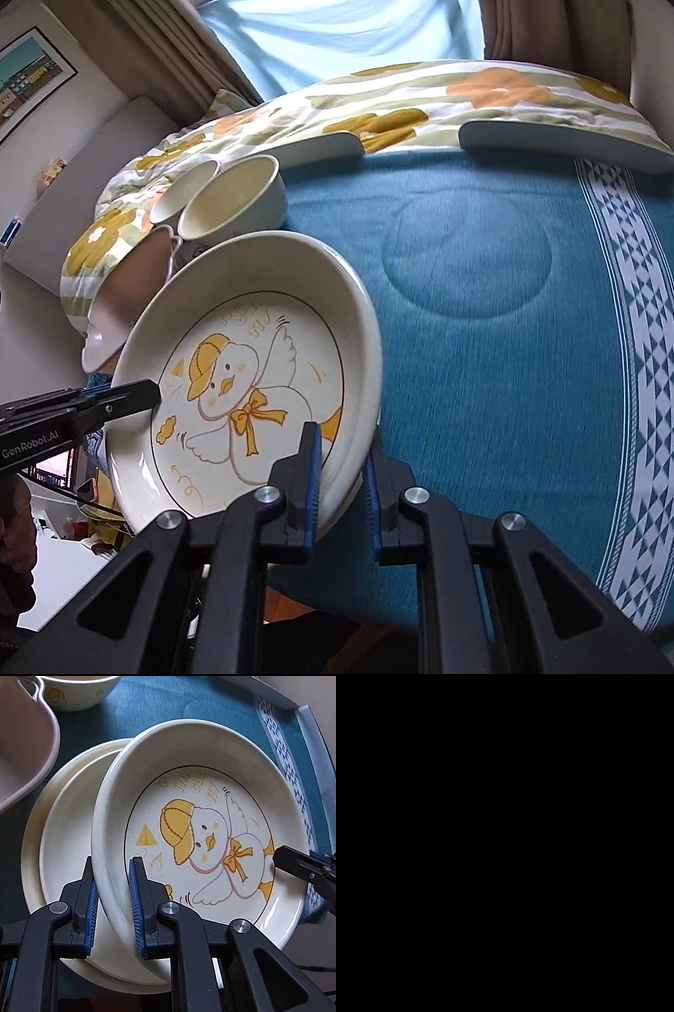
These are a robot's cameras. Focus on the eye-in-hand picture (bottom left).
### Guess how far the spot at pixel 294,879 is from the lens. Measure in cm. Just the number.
17.8

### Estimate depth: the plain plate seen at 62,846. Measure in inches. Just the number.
5.4

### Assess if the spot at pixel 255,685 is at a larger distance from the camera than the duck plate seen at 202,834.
yes

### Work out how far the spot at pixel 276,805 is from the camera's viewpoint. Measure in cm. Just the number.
19.3

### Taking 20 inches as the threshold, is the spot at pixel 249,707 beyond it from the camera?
no

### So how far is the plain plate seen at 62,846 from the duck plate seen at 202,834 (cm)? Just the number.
9.6

